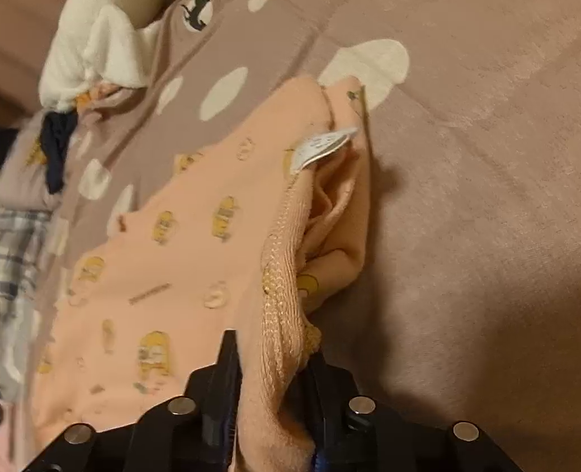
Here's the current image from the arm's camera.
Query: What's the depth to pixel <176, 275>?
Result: The camera is 17.7 cm from pixel <176, 275>.
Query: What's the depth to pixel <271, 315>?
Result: The camera is 9.2 cm from pixel <271, 315>.
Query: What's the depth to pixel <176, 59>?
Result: The camera is 48.1 cm from pixel <176, 59>.
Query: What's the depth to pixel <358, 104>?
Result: The camera is 16.1 cm from pixel <358, 104>.
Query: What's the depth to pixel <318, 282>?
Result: The camera is 11.4 cm from pixel <318, 282>.
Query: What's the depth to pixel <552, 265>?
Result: The camera is 8.2 cm from pixel <552, 265>.
